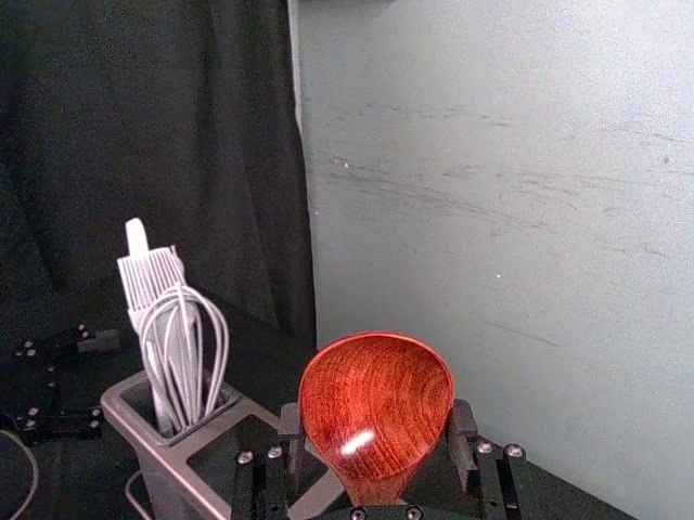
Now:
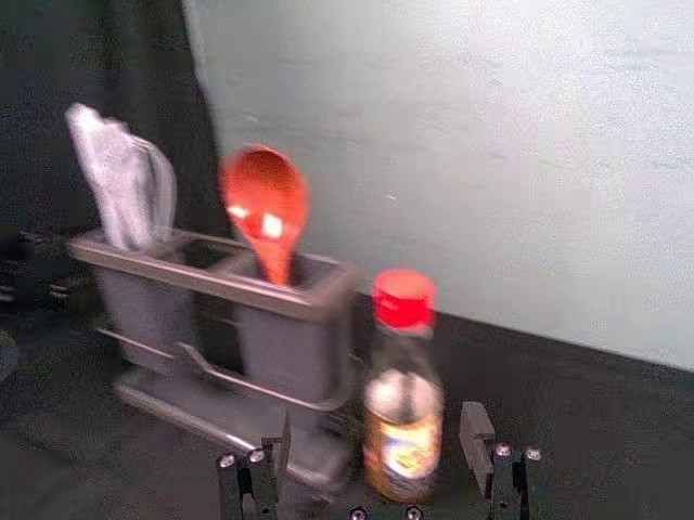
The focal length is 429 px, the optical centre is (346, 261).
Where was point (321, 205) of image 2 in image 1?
[413, 269]
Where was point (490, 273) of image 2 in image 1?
[620, 388]
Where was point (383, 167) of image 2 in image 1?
[493, 240]
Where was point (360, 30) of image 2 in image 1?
[484, 81]
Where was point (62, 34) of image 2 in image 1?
[161, 74]
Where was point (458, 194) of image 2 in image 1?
[588, 287]
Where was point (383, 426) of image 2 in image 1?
out of view
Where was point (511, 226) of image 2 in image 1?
[659, 339]
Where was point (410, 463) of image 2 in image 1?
out of view
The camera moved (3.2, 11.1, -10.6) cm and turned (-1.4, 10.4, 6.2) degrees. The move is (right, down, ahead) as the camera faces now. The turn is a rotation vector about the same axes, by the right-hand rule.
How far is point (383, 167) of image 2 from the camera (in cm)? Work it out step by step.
Same point in image 1: (493, 240)
Lens distortion: small
With the camera's turn undone = (493, 240) rotated by (1.4, -10.4, -6.2) degrees = (407, 220)
Disparity in y = 220 - 167 = 53 px
Pixels from centre = 220 - 261 = -41 px
Depth = (focal length · move down - pixels from centre · move ahead) / disparity = (429 · 11.1 - (-41) · (-10.6)) / 53 = (4761.9 - 434.6) / 53 = 4327.3 / 53 = 81.6 cm
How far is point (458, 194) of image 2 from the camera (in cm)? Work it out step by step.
Same point in image 1: (588, 287)
Lens distortion: small
With the camera's turn undone = (588, 287) rotated by (1.4, -10.4, -6.2) degrees = (495, 255)
Disparity in y = 255 - 194 = 61 px
Pixels from centre = 255 - 261 = -6 px
Depth = (focal length · move down - pixels from centre · move ahead) / disparity = (429 · 11.1 - (-6) · (-10.6)) / 61 = (4761.9 - 63.6) / 61 = 4698.3 / 61 = 77.0 cm
